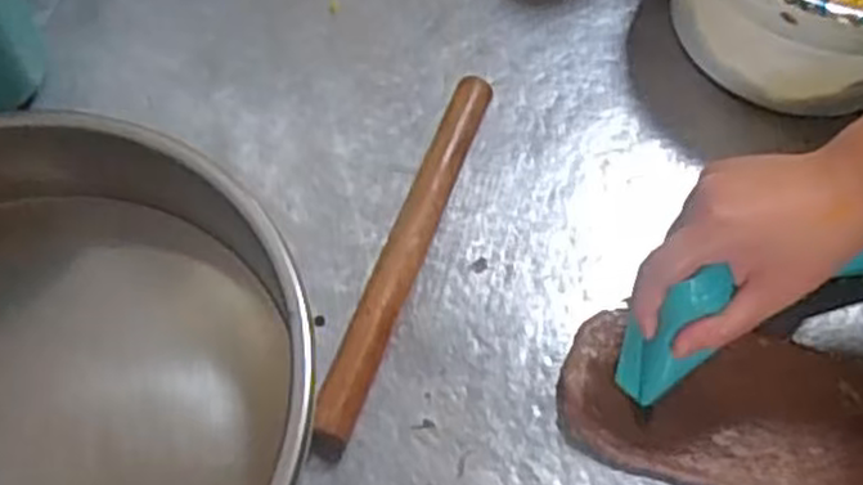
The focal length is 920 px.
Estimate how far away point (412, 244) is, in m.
0.542
